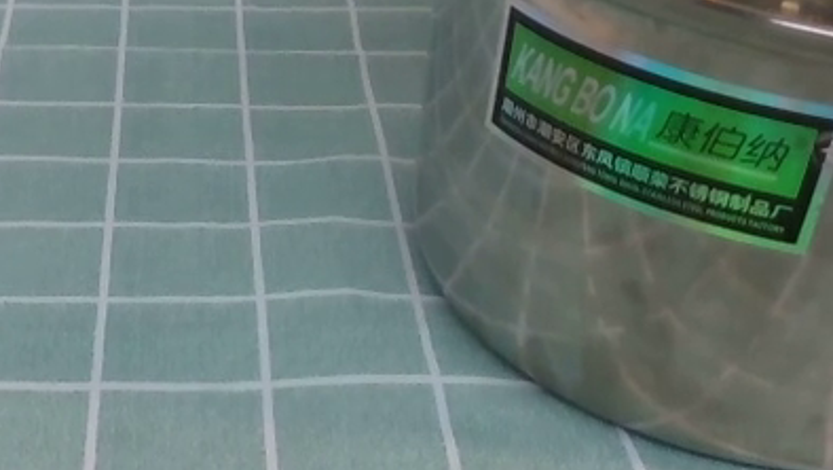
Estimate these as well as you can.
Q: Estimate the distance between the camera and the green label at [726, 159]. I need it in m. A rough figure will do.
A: The camera is 0.30 metres from the green label at [726, 159].
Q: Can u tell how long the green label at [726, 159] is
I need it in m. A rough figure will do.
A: That's around 0.08 metres.
